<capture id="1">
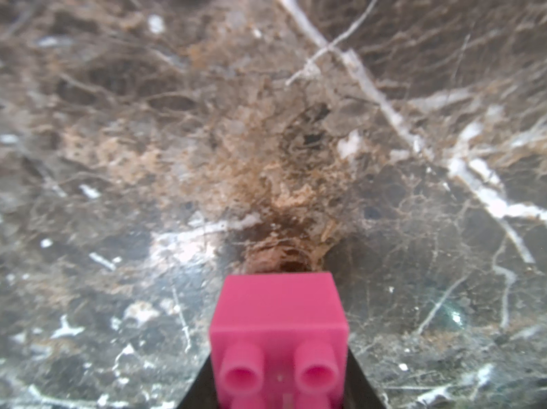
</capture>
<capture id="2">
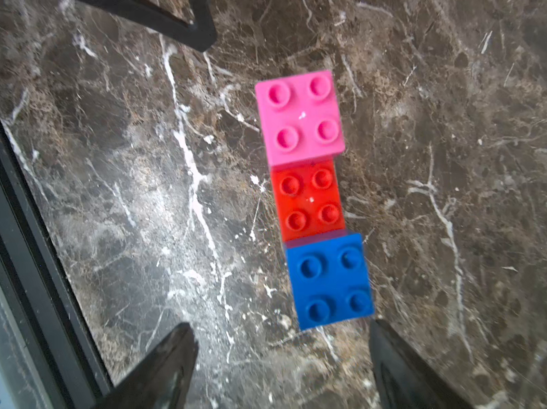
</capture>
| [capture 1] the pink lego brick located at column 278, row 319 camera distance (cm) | 5.9 |
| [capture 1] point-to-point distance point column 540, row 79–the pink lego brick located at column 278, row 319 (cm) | 11.0 |
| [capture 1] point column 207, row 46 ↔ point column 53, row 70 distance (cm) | 4.8 |
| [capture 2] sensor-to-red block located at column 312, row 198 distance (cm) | 11.1 |
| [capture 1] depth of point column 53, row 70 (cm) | 7.2 |
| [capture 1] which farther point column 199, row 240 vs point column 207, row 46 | point column 199, row 240 |
